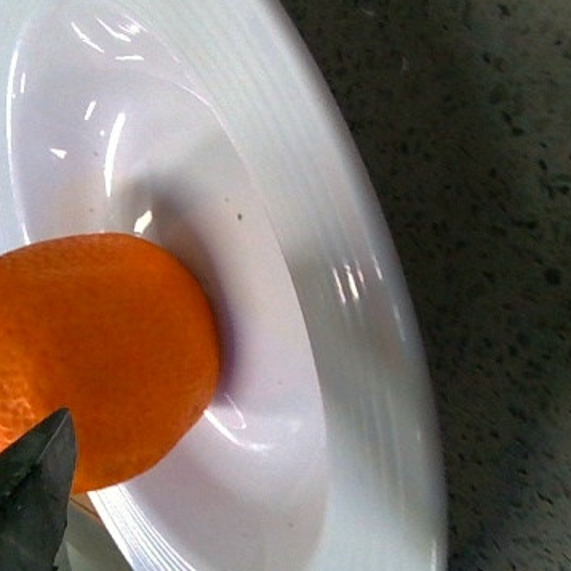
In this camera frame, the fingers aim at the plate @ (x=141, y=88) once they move up.
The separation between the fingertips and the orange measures 7.5 cm.
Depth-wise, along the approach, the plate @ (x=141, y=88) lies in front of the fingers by 8.7 cm.
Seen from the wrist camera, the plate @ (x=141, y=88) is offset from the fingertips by 4.1 cm to the left.
